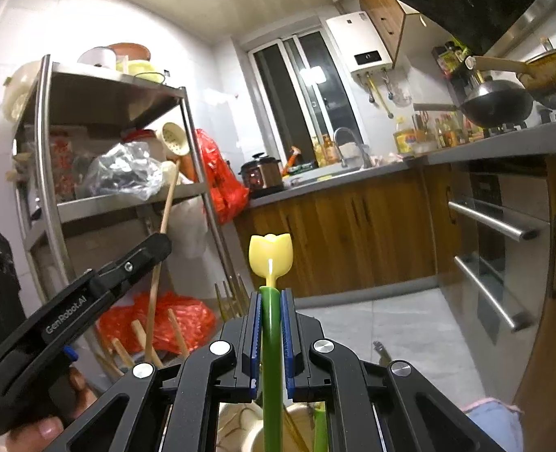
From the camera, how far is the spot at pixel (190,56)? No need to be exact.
148cm
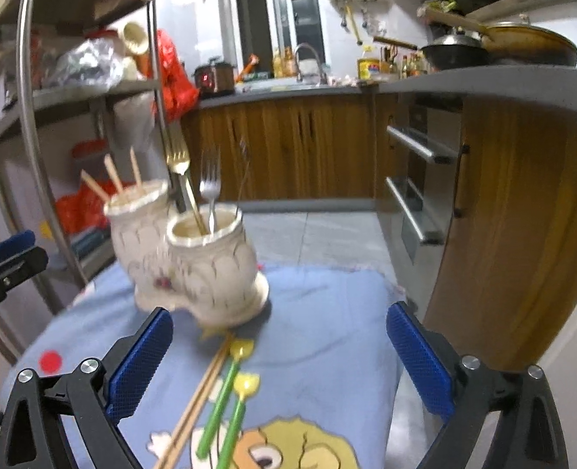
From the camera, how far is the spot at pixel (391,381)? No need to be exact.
21cm
